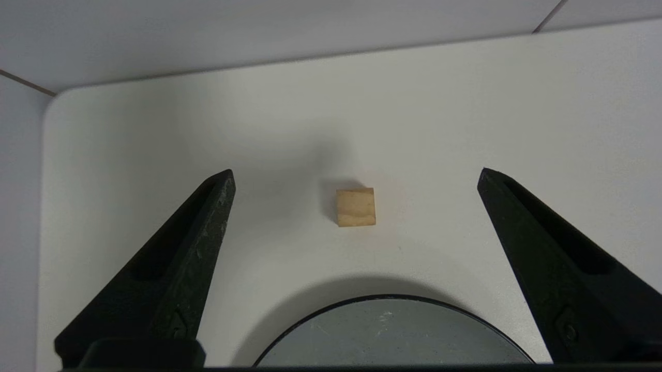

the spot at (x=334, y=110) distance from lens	27.0 centimetres.
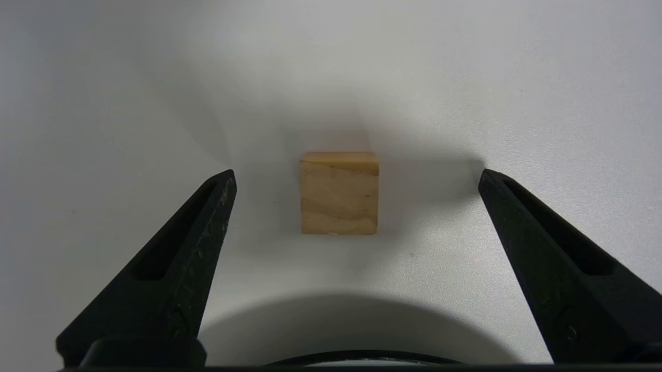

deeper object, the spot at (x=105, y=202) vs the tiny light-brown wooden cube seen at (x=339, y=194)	The spot at (x=105, y=202).
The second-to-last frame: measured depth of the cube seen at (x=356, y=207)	22.9 centimetres.
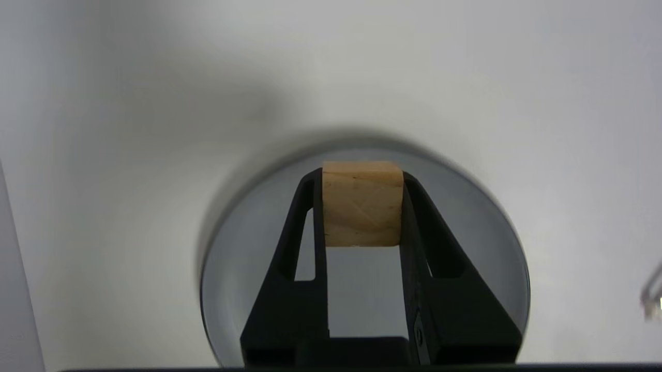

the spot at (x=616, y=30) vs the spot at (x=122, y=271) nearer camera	The spot at (x=616, y=30).
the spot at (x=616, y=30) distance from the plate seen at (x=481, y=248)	16.6 centimetres.
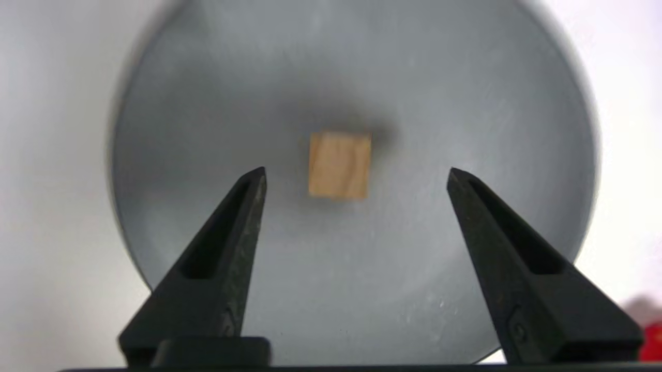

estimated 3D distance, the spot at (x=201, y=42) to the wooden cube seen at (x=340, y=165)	9.5 centimetres.
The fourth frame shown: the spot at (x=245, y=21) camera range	16.1 centimetres.
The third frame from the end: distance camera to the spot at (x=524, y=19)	11.7 centimetres.
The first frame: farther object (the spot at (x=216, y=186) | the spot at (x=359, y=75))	The spot at (x=359, y=75).
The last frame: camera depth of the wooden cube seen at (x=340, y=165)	15.9 centimetres.
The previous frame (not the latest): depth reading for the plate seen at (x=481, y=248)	23.0 centimetres.
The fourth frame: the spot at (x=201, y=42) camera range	16.8 centimetres.
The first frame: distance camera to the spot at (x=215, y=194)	10.3 centimetres.
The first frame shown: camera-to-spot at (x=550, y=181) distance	24.8 centimetres.
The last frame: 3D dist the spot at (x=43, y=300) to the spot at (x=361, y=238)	22.7 centimetres.
